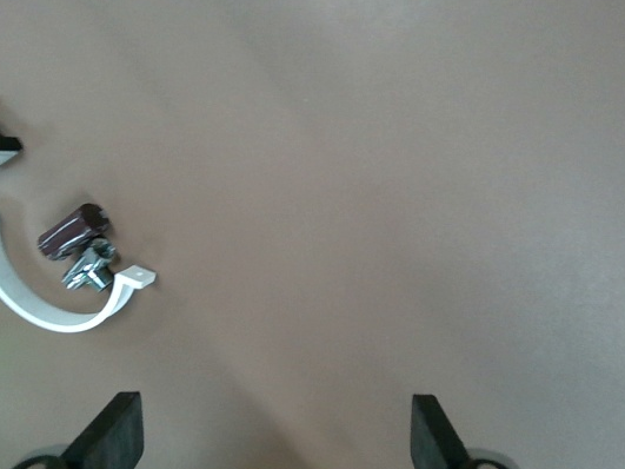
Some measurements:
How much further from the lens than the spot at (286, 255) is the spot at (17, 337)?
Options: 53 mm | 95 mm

95 mm

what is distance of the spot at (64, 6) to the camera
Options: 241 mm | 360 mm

360 mm

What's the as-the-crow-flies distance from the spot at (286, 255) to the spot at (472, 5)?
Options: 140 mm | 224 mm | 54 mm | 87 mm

224 mm

